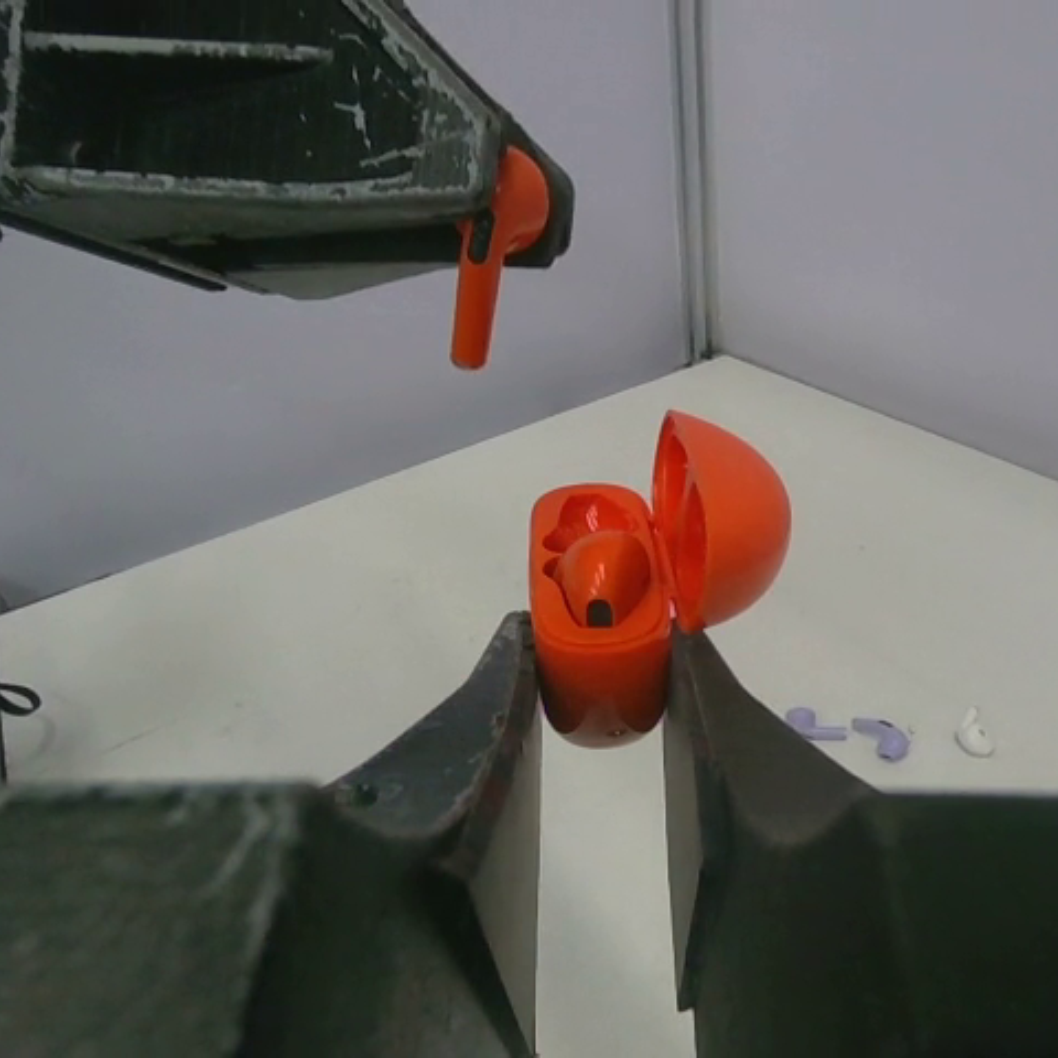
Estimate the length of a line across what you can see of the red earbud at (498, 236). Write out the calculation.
Actual size ~ 3.0 cm
Edges: (452, 343), (532, 159)
Size in the image = sqrt((532 - 452)**2 + (343 - 159)**2) = 201 px
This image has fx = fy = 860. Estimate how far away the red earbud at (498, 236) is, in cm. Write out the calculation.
Depth = focal length * actual size / size in the image = 860 * 3.0 / 201 = 12.8 cm
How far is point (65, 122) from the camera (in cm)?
13.6
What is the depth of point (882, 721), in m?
0.455
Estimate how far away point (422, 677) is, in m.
0.525
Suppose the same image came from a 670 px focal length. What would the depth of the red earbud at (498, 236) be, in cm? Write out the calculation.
Depth = focal length * actual size / size in the image = 670 * 3.0 / 201 = 10.0 cm
